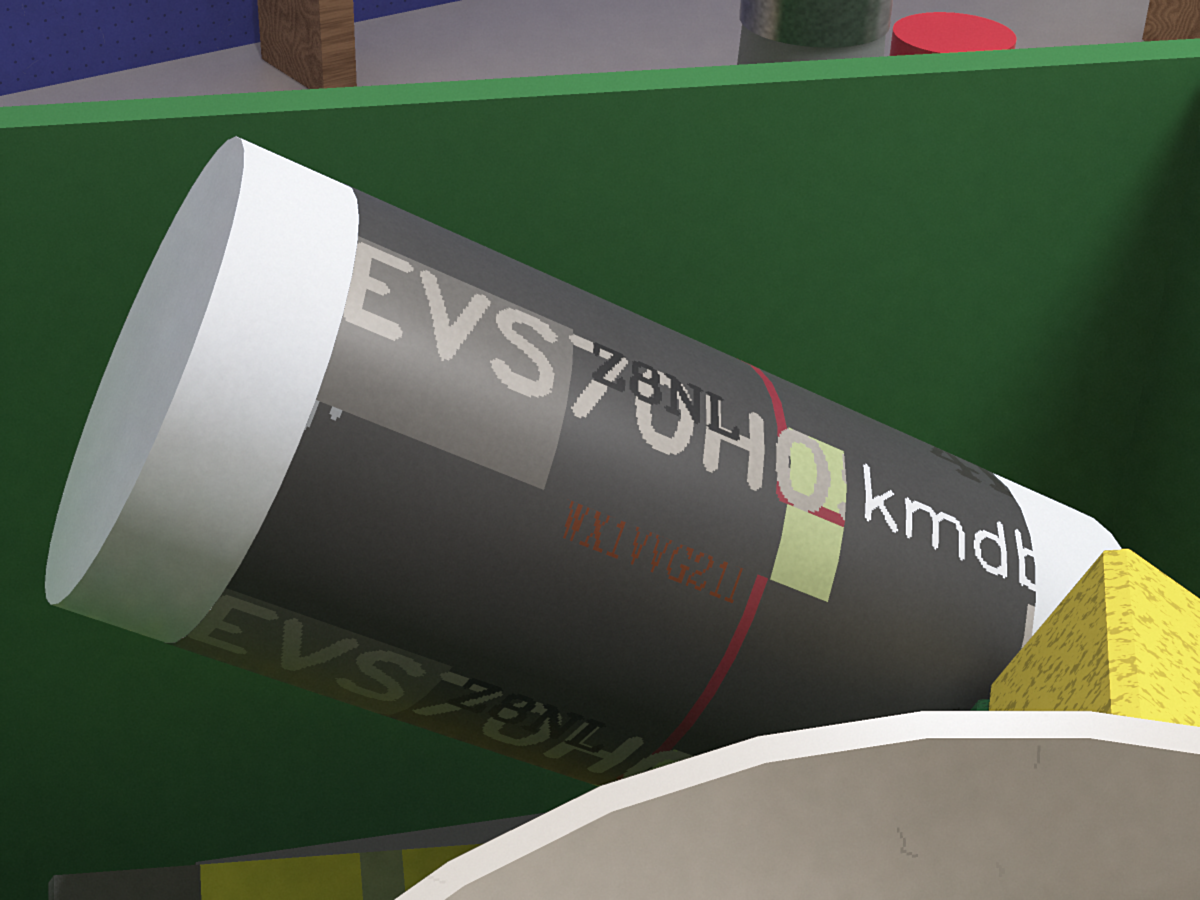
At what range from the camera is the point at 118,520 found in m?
0.21

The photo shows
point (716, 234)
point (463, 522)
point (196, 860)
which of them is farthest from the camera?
point (196, 860)

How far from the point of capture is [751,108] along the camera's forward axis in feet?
1.07

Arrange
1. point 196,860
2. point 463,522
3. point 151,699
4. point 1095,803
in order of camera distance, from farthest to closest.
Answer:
point 196,860 > point 151,699 > point 463,522 > point 1095,803

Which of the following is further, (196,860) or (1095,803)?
(196,860)

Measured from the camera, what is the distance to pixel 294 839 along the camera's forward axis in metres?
0.40

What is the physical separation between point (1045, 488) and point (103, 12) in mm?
2954

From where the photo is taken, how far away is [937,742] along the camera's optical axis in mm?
179

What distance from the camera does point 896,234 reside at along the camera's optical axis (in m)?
0.35

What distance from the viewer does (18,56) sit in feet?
9.98

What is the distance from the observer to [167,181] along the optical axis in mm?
310

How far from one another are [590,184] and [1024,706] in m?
0.14

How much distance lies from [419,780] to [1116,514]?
16.0cm

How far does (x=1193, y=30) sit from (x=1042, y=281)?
3221mm

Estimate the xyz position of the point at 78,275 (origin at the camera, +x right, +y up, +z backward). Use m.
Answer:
(-0.089, 0.030, -0.315)

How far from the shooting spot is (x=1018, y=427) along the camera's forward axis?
380 mm

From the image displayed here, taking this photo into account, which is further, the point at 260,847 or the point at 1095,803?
the point at 260,847

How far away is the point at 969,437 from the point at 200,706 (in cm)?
16.4

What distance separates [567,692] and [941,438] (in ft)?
0.54

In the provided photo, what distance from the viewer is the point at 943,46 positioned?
445 millimetres

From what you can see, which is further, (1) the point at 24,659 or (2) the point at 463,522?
(1) the point at 24,659

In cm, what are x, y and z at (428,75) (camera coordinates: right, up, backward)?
(-29.5, 64.4, -318.9)

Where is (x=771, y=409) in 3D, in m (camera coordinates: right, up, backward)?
(0.023, 0.005, -0.246)
